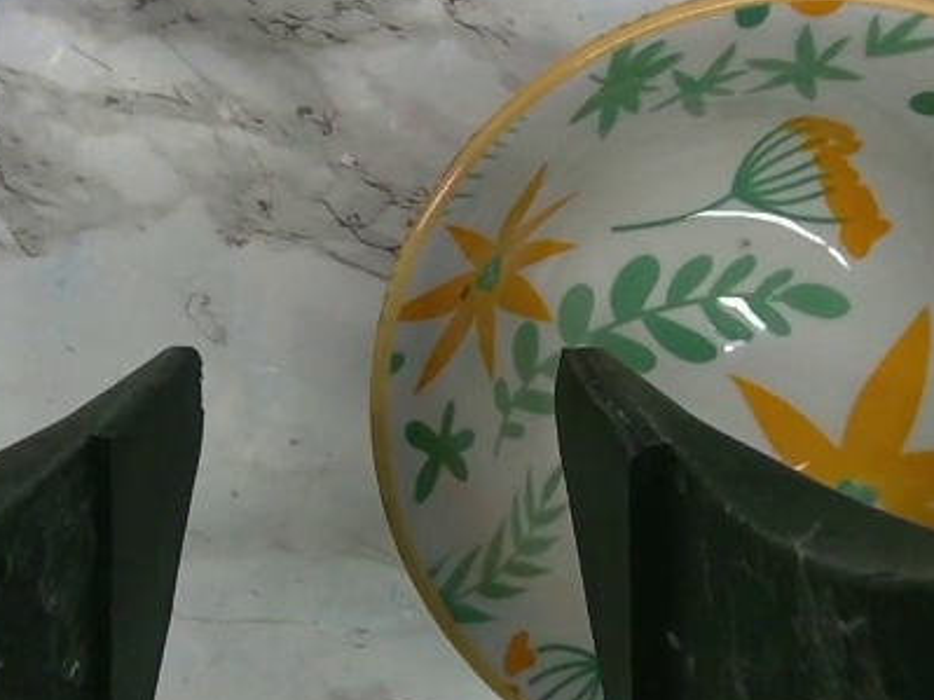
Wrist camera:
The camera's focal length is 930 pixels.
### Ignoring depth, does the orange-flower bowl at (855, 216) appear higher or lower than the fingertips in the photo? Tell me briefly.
The orange-flower bowl at (855, 216) is higher in the photo.

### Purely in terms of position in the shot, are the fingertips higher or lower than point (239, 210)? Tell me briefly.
In the shot, the fingertips appear lower than point (239, 210).

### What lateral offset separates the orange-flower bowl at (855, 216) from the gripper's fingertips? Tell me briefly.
Probably 8.6 centimeters right.

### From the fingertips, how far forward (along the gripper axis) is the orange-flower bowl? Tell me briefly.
Around 2.9 centimeters to go.

